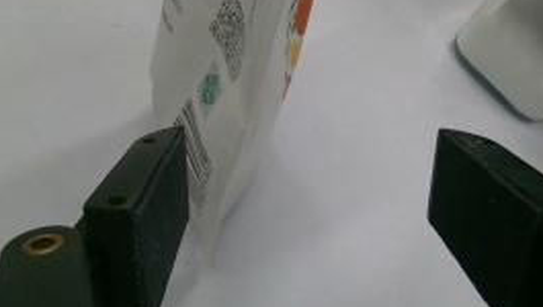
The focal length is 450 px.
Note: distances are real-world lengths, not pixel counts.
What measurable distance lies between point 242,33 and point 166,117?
0.05m

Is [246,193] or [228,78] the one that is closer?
[228,78]

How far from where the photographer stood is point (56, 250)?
6.7 centimetres

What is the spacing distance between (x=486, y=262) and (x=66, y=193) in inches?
5.21

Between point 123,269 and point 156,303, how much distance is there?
1.3 cm

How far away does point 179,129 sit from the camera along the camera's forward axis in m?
0.10

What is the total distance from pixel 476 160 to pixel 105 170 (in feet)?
0.41

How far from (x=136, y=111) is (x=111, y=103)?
1.0cm

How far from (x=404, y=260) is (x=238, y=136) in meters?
0.10

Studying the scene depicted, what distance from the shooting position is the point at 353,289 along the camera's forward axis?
6.63 inches

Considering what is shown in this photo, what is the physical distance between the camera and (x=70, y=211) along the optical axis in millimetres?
151

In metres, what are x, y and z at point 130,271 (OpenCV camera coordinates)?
(-0.023, 0.019, 0.072)

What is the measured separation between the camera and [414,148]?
0.21m

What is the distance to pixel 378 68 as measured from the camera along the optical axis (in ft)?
0.77

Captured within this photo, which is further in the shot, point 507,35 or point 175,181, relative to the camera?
point 507,35

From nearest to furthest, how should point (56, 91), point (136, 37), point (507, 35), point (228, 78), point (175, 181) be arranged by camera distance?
point (175, 181)
point (228, 78)
point (56, 91)
point (136, 37)
point (507, 35)

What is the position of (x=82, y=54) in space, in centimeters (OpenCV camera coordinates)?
(-7.9, -4.2, 18.5)

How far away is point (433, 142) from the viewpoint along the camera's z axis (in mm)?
221

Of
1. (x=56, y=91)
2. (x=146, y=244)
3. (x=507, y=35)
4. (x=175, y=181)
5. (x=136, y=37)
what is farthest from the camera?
(x=507, y=35)

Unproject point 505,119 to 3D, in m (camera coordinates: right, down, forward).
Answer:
(0.129, -0.019, 0.246)

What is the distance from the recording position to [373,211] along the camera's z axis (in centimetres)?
18.9

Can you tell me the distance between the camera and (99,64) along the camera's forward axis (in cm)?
18.5

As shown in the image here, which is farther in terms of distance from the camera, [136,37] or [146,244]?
[136,37]
